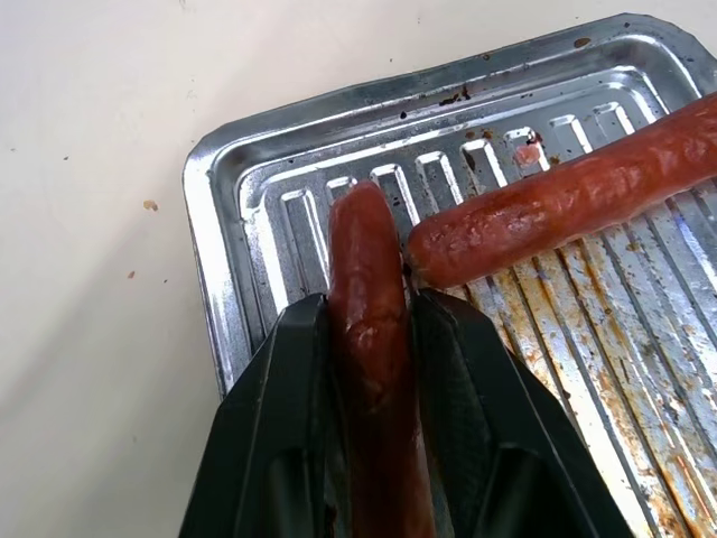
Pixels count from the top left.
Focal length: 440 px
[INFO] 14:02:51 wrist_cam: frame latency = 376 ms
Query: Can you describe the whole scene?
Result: A silver metal tray with raised ridges and brownish stains sits on a pale surface dotted with a few crumbs. Two reddish-brown sausages are in view, one of them between your dark gripper fingers and the other to the right, running out of the frame.
Query: in the picture how much farther away the spot at [111, 265] is than the spot at [455, 344]
Answer in cm.
Result: 4.2
Query: How far does the camera sit from the tray at [258, 191], in cm?
Result: 11.5
Query: Estimate the distance that separates the spot at [699, 168] and the tray at [258, 191]. Answer in cm.
Result: 10.4
Query: Let me know the depth of the spot at [19, 259]. Answer in cm.
Result: 11.4
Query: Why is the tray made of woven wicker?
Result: The tray isn't wicker; it looks like shiny, ridged metal.
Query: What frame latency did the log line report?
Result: 376 ms
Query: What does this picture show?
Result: Your black gripper fingers are on either side of a reddish-brown sausage over a ridged metal tray, with another sausage lying nearby.
